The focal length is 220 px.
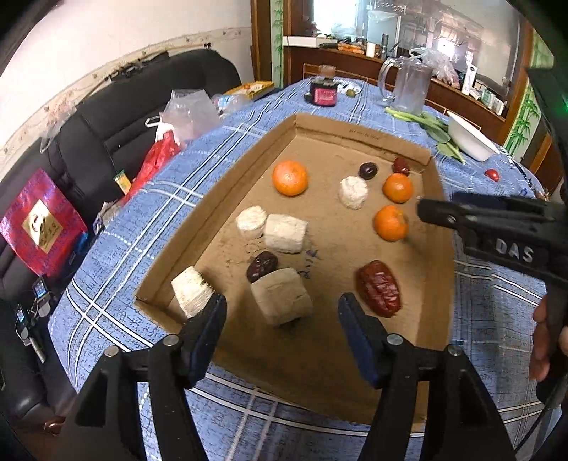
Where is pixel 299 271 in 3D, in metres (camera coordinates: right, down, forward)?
(0.012, 0.026, 0.169)

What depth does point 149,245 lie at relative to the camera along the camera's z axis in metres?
0.180

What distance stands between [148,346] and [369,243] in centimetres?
20.4

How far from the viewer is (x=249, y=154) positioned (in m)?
0.214

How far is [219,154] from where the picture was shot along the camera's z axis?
0.873 ft

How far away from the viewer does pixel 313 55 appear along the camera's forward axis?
0.842 metres

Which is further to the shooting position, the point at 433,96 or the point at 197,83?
the point at 197,83

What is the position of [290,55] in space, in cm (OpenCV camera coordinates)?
(4.2, -105.4, 92.6)

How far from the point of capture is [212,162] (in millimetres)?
254

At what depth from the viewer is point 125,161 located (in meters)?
0.706

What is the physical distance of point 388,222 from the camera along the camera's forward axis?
17.1 centimetres

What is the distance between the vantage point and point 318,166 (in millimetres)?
252

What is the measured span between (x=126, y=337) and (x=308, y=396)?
141 mm

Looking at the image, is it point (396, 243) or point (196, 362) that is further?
point (396, 243)

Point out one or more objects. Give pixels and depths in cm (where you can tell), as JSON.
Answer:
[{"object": "shallow cardboard tray", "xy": [213, 209], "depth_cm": 18.3}, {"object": "big red date", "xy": [378, 293], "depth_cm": 13.7}, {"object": "glass jug", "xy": [408, 85]}, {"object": "red jar", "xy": [324, 95], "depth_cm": 36.6}, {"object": "tan chunk", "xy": [282, 296], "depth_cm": 12.7}]

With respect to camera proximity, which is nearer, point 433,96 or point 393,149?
point 393,149

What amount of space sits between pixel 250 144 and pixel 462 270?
0.309m

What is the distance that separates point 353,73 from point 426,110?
56.3cm
